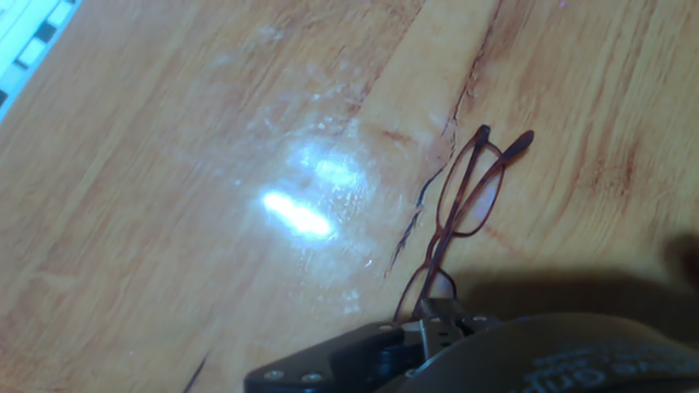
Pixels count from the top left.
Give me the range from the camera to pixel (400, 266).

25.7 centimetres

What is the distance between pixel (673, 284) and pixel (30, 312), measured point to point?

33.4 centimetres

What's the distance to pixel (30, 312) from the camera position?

26.3 centimetres

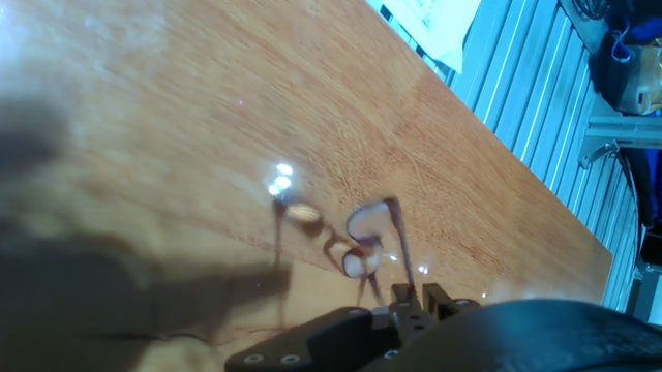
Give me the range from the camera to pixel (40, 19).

17.7 centimetres

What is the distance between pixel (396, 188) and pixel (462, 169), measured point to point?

9.0 centimetres

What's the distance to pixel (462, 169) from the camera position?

40.5 centimetres

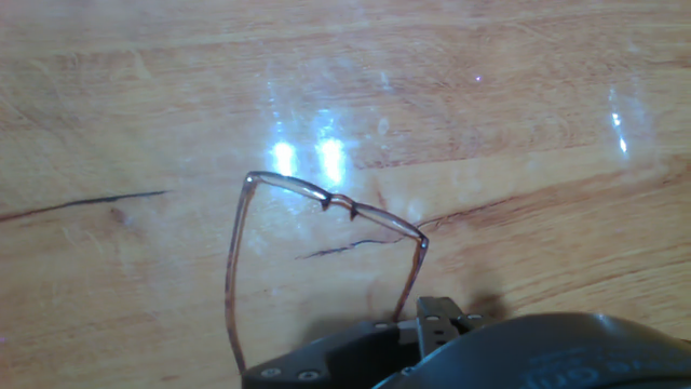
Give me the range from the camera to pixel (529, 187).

36.4 centimetres

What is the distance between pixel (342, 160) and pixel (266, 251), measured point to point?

8.5 centimetres

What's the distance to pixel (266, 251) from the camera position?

34.5 centimetres

